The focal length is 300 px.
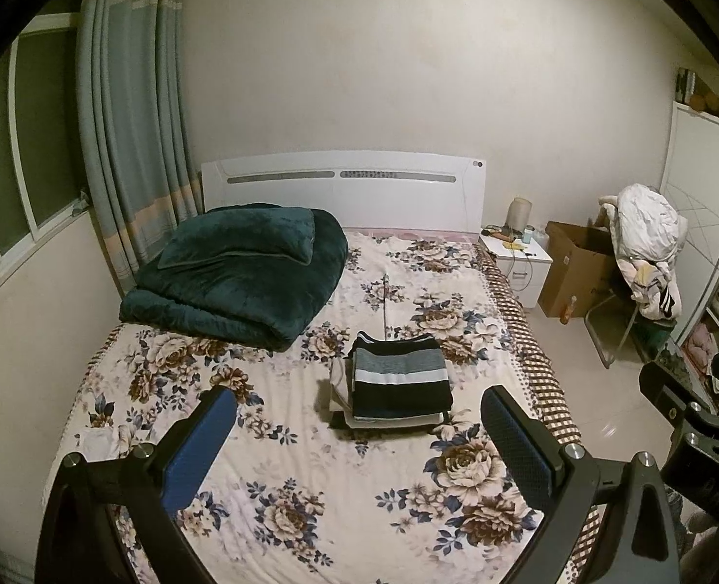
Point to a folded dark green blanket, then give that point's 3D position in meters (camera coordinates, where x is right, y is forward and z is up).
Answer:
(243, 272), at (-0.404, 0.979, 0.071)

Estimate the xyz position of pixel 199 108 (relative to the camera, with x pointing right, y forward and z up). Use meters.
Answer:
(-0.958, 1.344, 1.114)

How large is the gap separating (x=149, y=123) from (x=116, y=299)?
3.020ft

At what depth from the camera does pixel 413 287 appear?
119.9cm

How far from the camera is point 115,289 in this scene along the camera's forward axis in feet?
3.58

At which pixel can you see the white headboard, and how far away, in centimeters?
(345, 189), 160.6 centimeters

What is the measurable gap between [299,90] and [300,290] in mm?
1160

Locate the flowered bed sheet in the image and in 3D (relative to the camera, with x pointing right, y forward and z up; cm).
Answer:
(306, 466), at (-12.3, 60.3, -40.9)

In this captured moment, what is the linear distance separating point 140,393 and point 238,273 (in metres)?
0.54

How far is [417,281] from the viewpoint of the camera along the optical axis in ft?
4.05

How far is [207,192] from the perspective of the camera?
163.1cm

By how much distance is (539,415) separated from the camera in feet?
2.23

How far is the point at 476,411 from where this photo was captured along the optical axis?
0.72 m

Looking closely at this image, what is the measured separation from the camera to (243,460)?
0.60 m

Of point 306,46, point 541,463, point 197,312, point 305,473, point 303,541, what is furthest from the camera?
point 306,46

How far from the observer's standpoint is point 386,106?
1.39 m

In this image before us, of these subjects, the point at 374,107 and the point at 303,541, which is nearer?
the point at 303,541

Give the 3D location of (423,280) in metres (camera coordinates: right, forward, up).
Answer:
(0.274, 1.243, 0.050)

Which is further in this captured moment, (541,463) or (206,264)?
(206,264)

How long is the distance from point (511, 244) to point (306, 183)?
4.104 ft
